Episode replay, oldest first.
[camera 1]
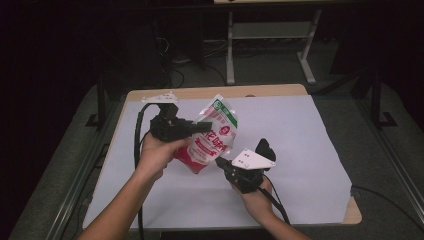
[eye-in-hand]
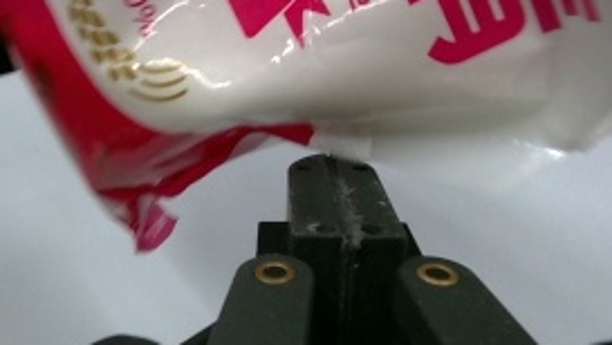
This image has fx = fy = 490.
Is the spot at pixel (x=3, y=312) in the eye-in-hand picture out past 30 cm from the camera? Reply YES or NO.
NO
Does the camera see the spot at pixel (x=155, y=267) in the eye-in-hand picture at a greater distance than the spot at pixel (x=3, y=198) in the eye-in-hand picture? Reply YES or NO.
NO
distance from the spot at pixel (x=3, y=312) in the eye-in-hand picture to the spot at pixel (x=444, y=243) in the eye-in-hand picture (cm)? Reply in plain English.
21.9 cm
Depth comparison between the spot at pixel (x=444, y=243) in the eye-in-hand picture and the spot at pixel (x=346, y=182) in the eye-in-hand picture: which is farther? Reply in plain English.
The spot at pixel (x=444, y=243) in the eye-in-hand picture is deeper.
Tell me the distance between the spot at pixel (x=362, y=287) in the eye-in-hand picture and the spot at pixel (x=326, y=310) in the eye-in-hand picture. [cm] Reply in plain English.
About 0.7 cm, straight-line.
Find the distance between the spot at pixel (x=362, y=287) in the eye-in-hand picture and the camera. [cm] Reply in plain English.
Maybe 8.0 cm.
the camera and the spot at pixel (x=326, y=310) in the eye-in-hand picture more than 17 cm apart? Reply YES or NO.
NO
